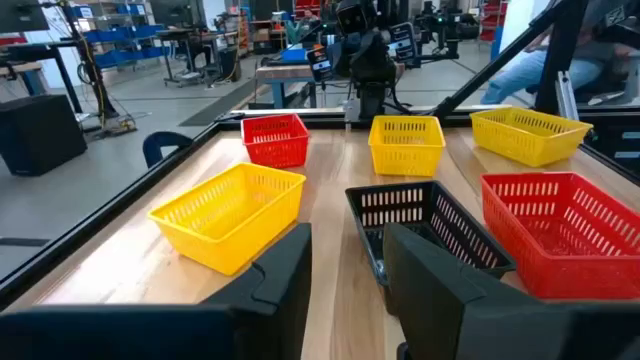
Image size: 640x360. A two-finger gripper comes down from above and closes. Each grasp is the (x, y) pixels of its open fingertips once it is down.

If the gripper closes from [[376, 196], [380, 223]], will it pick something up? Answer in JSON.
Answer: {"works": false, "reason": "off_balance"}

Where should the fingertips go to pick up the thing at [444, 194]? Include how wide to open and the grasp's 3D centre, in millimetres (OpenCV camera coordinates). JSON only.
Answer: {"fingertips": [[343, 250], [374, 244]], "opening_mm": 33, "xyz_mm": [37, 66, 331]}

